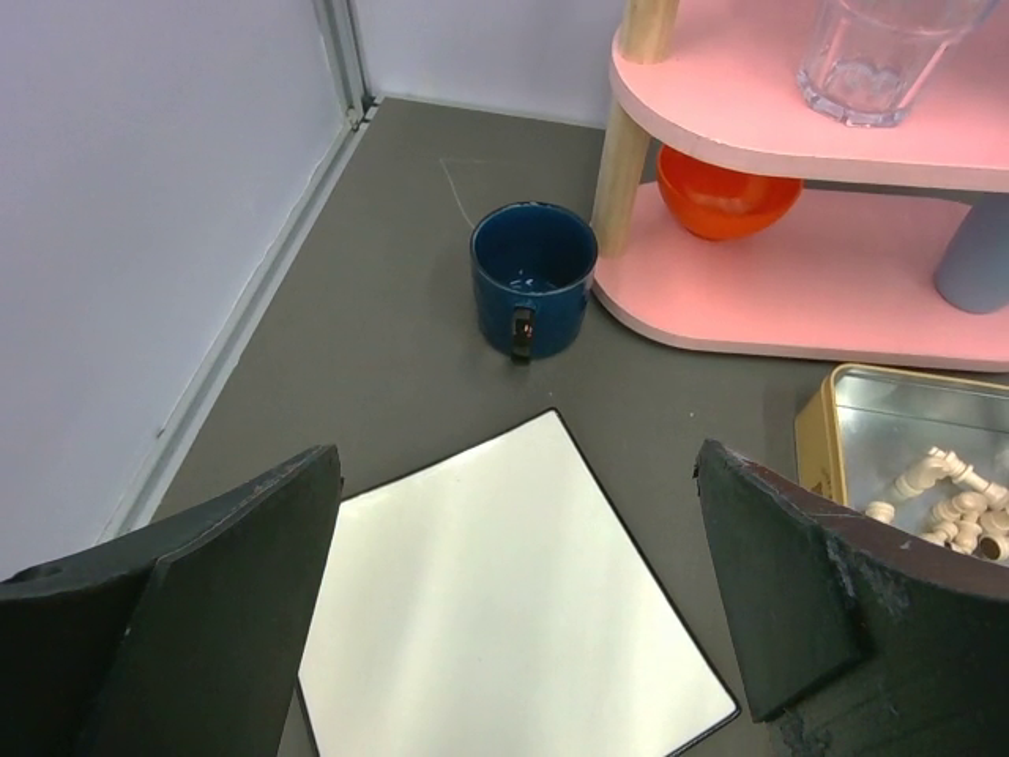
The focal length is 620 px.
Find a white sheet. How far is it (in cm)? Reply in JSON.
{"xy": [505, 615], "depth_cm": 36.6}
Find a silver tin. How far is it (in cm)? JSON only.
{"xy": [820, 426], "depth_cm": 40.5}
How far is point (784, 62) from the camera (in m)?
0.364
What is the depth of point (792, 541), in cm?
9.6
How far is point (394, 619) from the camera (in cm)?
36.2
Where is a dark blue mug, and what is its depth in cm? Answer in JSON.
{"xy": [533, 276], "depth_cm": 49.3}
